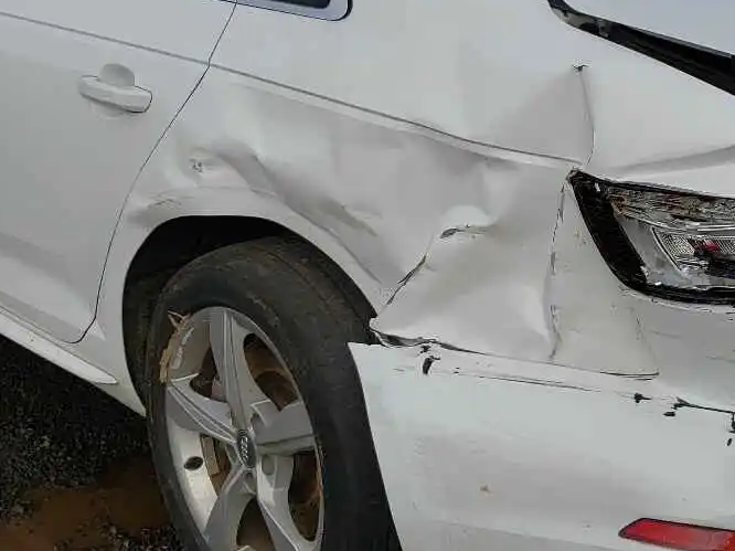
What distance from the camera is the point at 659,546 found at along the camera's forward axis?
6.16 ft

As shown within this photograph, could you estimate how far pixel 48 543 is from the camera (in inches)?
118

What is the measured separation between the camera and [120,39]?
8.80 ft

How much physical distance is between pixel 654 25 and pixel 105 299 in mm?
1359

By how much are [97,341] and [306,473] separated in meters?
0.64

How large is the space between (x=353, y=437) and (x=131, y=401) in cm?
83

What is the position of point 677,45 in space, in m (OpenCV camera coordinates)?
(0.45, -0.33, 1.92)

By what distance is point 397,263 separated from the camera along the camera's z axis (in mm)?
2128

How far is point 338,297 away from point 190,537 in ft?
2.37

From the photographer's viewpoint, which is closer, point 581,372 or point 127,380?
point 581,372

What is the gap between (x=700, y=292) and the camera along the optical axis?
72.0 inches

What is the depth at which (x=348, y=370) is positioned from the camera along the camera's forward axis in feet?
7.31

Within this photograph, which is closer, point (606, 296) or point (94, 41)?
point (606, 296)

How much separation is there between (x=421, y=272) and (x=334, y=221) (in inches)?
8.7

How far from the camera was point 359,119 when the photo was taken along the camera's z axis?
2.17 meters

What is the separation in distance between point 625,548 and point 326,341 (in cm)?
61

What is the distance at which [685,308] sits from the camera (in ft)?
6.00

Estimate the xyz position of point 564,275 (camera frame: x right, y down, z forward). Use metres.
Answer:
(0.28, 0.00, 1.92)

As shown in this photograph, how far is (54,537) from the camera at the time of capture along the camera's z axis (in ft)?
9.90

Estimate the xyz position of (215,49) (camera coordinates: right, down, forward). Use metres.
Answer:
(-0.27, -0.41, 2.48)
